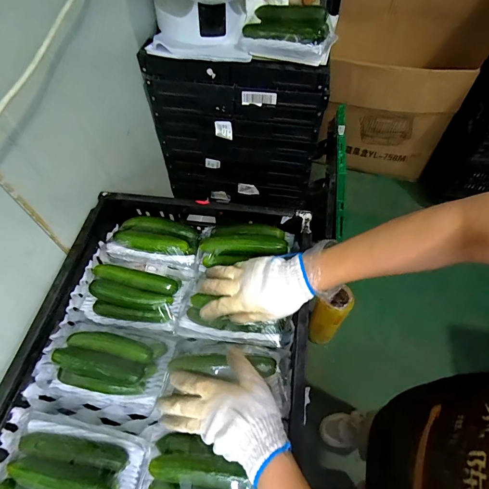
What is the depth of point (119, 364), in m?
0.43
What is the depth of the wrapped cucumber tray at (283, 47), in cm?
62.5
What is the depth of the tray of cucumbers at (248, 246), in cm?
54.4
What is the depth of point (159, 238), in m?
0.56
